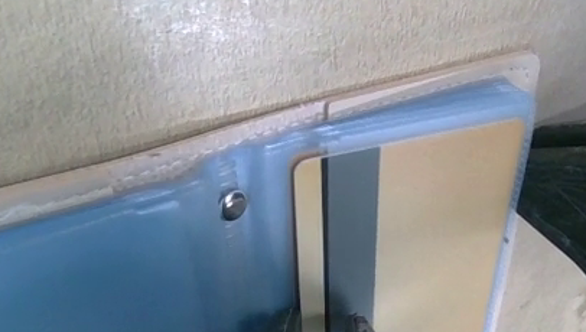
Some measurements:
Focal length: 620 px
What depth would a depth sensor at the camera report for point x=214, y=147? -> Approximately 12cm
I need the actual distance from point x=543, y=117 to point x=388, y=51, not the on-screen one. -> Approximately 6cm
I want to know how far point x=491, y=58 is from the camera. -> Approximately 14cm
Distance from camera to point x=250, y=195: does it exceed 5.6cm? Yes or no? -> Yes
depth of point x=543, y=117 -> Approximately 16cm
Which is at a greater distance from the camera, point x=404, y=300 or point x=388, y=51? -> Point x=404, y=300
